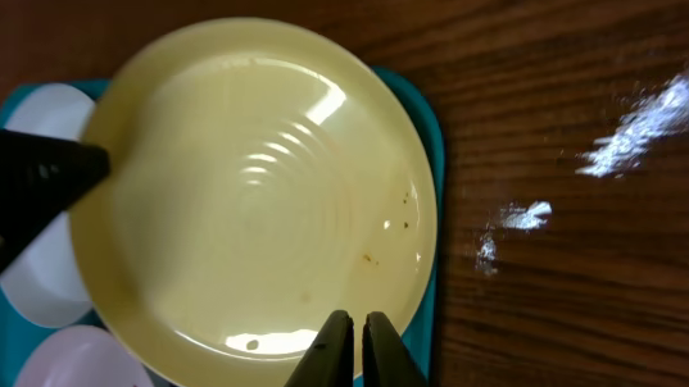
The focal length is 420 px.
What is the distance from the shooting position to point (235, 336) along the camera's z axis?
9.11 inches

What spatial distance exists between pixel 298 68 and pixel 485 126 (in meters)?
0.10

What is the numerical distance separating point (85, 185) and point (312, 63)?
0.13 m

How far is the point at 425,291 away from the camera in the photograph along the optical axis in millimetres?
192

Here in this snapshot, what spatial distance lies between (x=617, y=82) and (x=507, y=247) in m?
0.09

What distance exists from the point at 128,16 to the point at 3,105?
0.576 feet

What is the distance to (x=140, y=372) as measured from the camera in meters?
0.29

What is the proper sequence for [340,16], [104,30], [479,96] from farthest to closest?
[104,30]
[340,16]
[479,96]

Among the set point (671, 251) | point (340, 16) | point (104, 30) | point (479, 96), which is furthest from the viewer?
point (104, 30)

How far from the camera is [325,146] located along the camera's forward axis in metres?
0.21

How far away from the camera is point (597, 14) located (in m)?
0.17

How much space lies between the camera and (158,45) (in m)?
0.20

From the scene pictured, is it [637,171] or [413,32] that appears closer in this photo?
[637,171]

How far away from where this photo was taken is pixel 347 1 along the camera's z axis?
23.4 centimetres

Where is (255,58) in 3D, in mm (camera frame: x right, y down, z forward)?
(-43, -66, 203)

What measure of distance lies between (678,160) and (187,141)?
22.4cm

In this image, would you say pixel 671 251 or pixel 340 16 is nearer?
pixel 671 251

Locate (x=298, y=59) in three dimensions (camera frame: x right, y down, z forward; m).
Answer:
(-0.022, -0.064, 0.199)

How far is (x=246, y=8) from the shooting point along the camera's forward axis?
0.883ft

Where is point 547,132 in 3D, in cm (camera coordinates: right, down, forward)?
(9.2, -2.8, 18.4)

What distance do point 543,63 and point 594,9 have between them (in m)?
0.03

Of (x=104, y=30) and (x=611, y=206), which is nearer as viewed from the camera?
(x=611, y=206)

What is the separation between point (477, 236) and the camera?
7.82 inches
